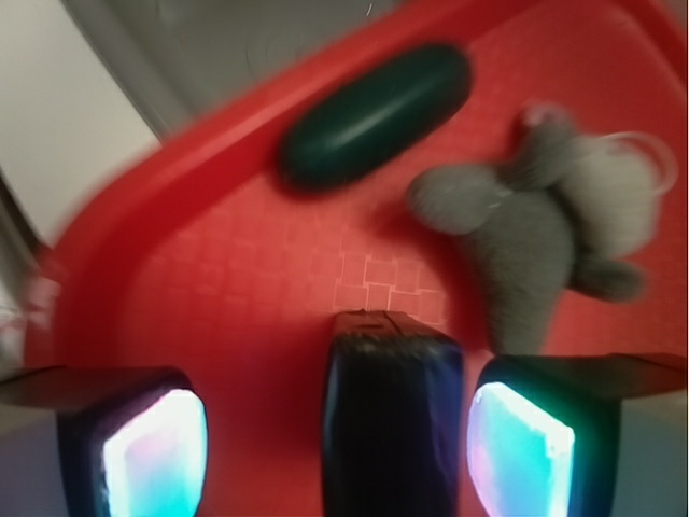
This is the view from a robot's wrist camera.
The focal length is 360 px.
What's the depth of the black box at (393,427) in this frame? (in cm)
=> 6 centimetres.
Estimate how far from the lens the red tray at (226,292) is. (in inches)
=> 4 inches.
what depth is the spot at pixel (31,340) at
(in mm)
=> 80 millimetres.
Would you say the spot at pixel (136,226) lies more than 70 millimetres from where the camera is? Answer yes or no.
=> Yes.
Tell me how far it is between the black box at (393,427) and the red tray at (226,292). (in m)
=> 0.07 metres.
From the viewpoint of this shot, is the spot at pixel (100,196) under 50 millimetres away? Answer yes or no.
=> No.
